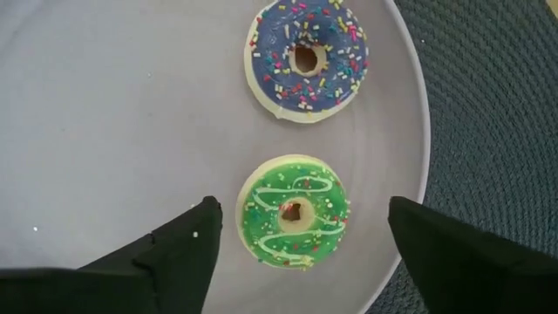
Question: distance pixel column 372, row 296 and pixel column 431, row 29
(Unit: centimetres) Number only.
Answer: 12.4

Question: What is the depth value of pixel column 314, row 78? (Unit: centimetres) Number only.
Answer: 10.5

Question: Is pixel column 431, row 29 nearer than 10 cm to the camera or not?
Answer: Nope.

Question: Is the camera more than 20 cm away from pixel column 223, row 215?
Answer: Nope.

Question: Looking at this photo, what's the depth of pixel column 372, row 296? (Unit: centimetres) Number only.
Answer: 11.8

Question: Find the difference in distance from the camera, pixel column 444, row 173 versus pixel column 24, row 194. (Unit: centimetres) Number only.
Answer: 4.1

